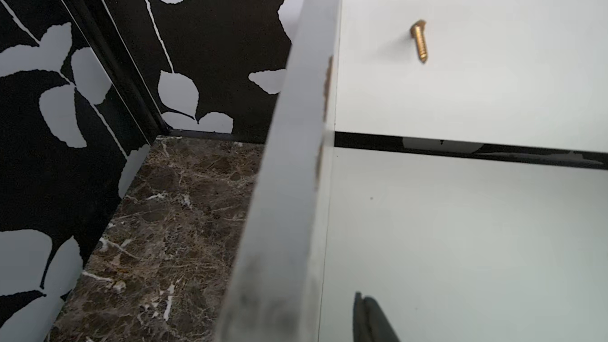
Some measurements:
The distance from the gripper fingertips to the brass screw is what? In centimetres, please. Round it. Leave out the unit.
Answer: 10
